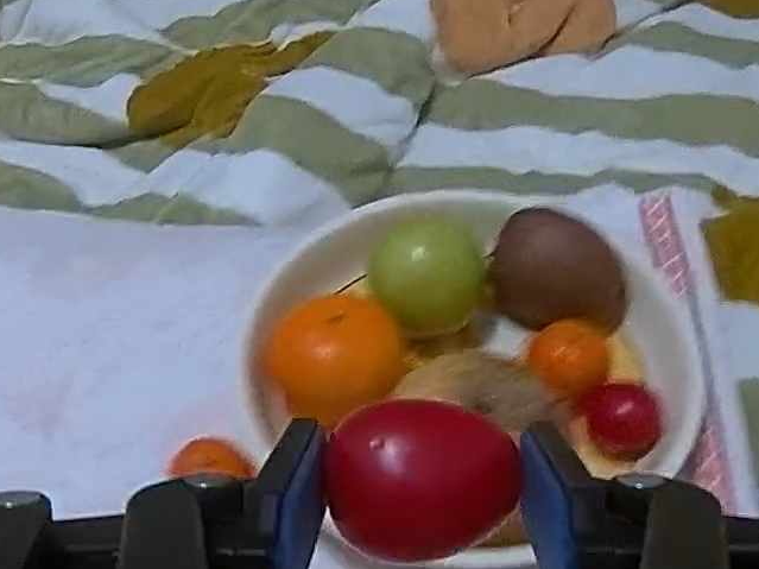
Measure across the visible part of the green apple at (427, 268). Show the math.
True size ≈ 5.6 cm
Opposite edges: (393, 228), (474, 323)
Apparent size = √((474 − 393)² + (323 − 228)²) = 125 px
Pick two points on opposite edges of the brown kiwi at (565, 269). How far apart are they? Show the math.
True size ≈ 6.4 cm
Opposite edges: (487, 269), (625, 269)
Apparent size = 625 − 487 = 138 px
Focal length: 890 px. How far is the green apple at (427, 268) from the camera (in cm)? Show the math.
Distance = focal length × true size / apparent size = 890 × 5.6 / 125 = 39.9 cm
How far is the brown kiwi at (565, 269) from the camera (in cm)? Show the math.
Distance = focal length × true size / apparent size = 890 × 6.4 / 138 = 41.3 cm
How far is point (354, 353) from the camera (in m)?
0.35
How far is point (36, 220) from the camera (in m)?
0.49
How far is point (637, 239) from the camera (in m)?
0.48
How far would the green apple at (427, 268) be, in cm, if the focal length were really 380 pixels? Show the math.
Distance = focal length × true size / apparent size = 380 × 5.6 / 125 = 17.0 cm
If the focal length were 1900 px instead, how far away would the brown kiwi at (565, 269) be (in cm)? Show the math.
Distance = focal length × true size / apparent size = 1900 × 6.4 / 138 = 88.1 cm
